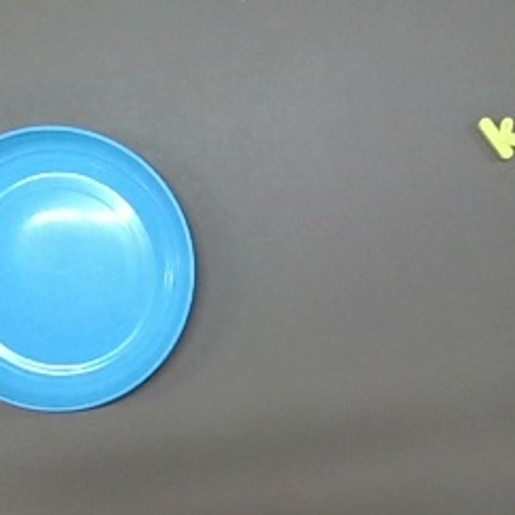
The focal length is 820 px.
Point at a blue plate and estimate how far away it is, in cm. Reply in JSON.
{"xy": [55, 248], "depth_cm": 58.6}
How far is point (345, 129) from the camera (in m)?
0.58
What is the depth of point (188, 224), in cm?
58.9
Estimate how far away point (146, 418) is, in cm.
60.4
